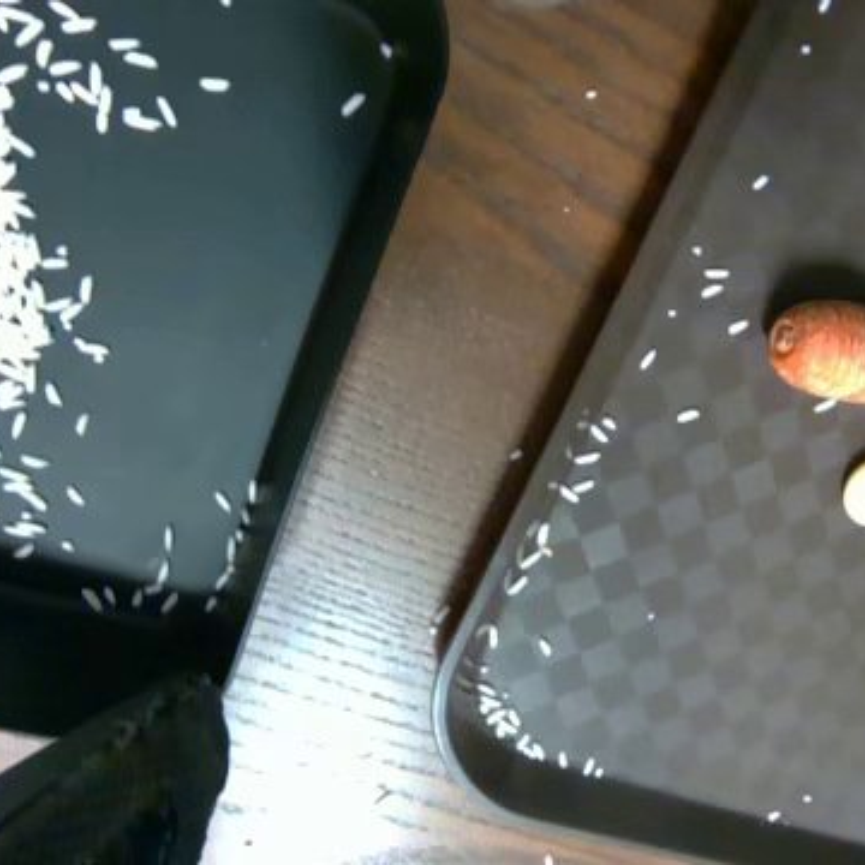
(1) How far must the arm move sideways so the gripper is aligned with the black tray at x=731, y=611?
(A) 5.9 cm left
(B) 5.9 cm right
Solution: B
(2) How far must the arm move sideways so the gripper is aligned with the orange-brown stick at x=849, y=352?
(A) 7.9 cm right
(B) 7.9 cm left
Solution: A
